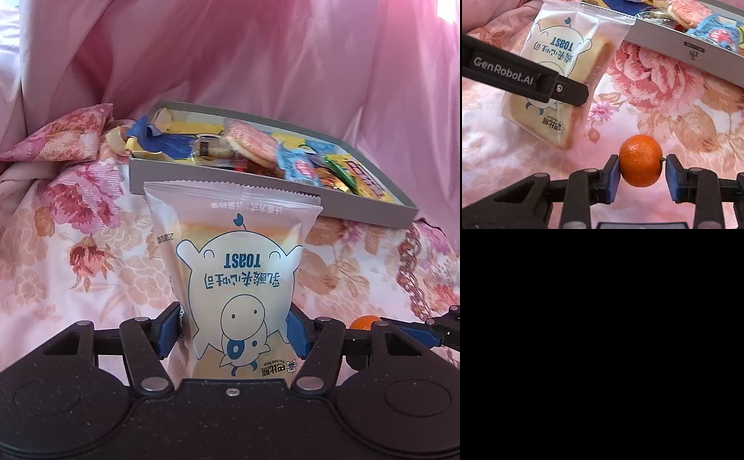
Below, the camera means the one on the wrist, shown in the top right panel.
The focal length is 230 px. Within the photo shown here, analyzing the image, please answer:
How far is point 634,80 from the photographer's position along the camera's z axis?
284mm

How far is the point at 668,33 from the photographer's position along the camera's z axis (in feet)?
0.724

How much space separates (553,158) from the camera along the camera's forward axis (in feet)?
0.691

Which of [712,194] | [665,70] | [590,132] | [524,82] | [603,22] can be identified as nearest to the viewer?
[712,194]

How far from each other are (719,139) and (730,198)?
165mm

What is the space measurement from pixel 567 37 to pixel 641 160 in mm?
114

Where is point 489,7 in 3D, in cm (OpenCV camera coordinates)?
(-21.2, -18.4, 34.4)

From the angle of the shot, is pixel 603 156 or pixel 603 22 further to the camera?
pixel 603 156

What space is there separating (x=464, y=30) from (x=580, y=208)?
0.414 m

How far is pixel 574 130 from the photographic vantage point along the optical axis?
0.179 m

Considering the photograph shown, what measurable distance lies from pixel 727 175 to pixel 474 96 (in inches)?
11.88

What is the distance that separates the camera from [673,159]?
0.389 feet

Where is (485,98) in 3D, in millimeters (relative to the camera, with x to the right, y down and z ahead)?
(-143, -17, 250)

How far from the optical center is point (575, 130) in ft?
0.591

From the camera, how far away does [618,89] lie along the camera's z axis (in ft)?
0.926

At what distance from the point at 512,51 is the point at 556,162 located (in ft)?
0.726

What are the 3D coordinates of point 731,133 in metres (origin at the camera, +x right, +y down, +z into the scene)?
(0.141, 0.023, 0.226)

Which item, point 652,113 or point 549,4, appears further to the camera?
point 652,113

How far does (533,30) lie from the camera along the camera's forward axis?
0.194 m

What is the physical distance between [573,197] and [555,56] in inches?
5.19

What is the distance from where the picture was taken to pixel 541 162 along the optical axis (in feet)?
0.675

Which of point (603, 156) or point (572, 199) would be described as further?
point (603, 156)

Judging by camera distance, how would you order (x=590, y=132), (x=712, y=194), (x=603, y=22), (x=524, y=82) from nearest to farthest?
(x=712, y=194)
(x=524, y=82)
(x=603, y=22)
(x=590, y=132)
